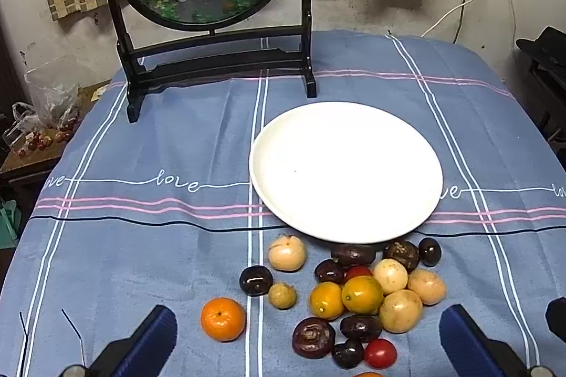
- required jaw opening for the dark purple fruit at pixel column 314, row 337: 4 centimetres
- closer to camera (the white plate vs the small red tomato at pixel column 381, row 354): The small red tomato
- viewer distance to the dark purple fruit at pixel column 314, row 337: 30 centimetres
